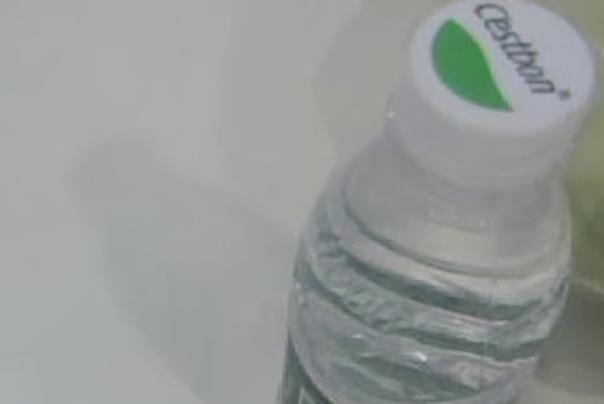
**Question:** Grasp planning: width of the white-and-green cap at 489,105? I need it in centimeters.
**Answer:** Probably around 2.9 centimeters.

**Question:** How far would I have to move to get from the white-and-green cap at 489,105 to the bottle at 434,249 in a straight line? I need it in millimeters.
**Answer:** roughly 41 millimeters

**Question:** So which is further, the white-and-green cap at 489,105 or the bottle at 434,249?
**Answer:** I'd go with the bottle.

